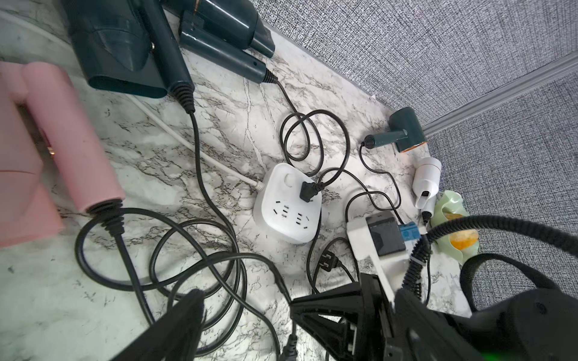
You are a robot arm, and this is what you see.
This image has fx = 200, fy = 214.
Q1. Checking alignment with the white power strip at (286, 216): does the arm go left or right?
A1. Left.

Q2. how far do the fingers have to go forward to get to the white power strip at (286, 216)
A2. 16 cm.

Q3. Current distance from fingertips to the black plug at (330, 262)?
A3. 23 cm.

